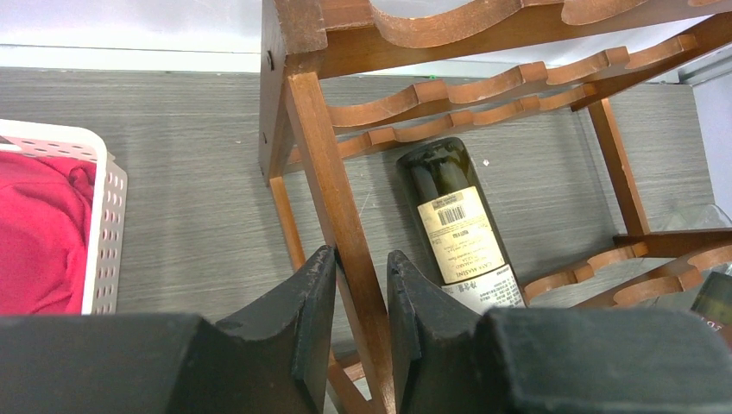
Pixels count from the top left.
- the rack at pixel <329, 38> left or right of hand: Left
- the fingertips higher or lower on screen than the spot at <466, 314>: Higher
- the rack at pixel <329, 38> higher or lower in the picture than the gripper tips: Higher
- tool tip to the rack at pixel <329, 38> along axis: 0.055 m
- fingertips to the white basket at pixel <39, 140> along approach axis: 0.121 m
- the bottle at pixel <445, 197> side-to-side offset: 0.076 m right
